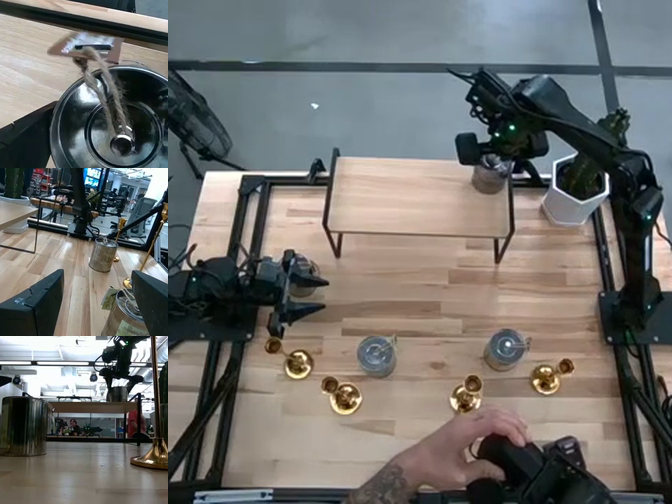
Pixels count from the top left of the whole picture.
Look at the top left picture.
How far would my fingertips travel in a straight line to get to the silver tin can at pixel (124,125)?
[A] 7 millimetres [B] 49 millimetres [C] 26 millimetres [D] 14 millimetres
C

